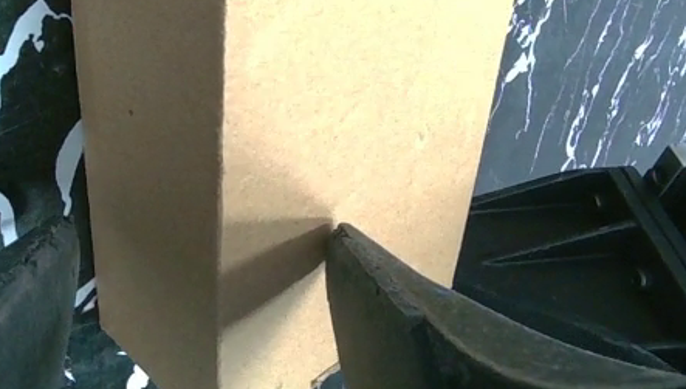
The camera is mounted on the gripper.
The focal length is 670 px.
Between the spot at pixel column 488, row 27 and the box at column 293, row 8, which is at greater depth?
the spot at pixel column 488, row 27
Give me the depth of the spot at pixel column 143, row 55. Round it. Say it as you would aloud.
five inches
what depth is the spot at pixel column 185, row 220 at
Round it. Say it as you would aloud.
five inches
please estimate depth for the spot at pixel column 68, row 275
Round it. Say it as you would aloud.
five inches
